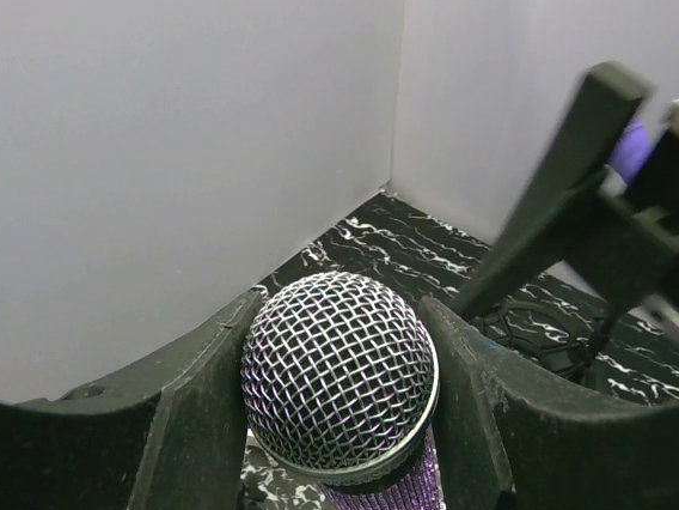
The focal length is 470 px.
distance camera to point (x=193, y=180) ... 26 inches.
estimated 3D distance, point (x=330, y=417) to point (x=193, y=180) ... 24 inches.
3D dist point (x=61, y=152) to point (x=250, y=23) ... 11 inches.
point (x=61, y=152) distance to camera ... 20 inches.
true distance point (x=86, y=145) to point (x=447, y=398) ... 21 inches.
viewer distance to point (x=86, y=145) ... 21 inches.
point (x=671, y=146) camera range ... 7 inches.
nearer to lens (point (x=330, y=417) / point (x=250, y=23)) ... Point (x=330, y=417).
